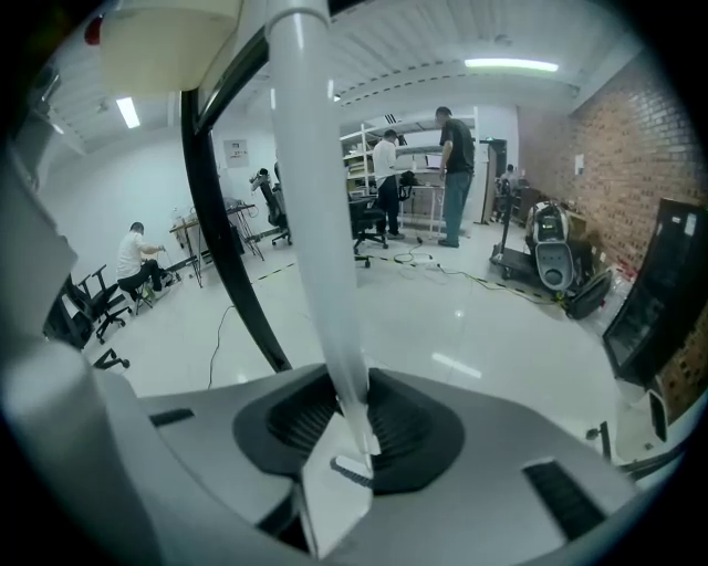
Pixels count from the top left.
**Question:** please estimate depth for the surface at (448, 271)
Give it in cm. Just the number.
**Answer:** 146

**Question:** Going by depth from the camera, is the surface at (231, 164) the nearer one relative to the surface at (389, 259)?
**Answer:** no

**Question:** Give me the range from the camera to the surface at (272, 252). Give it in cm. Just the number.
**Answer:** 248

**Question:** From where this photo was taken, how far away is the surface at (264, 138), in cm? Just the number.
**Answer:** 255

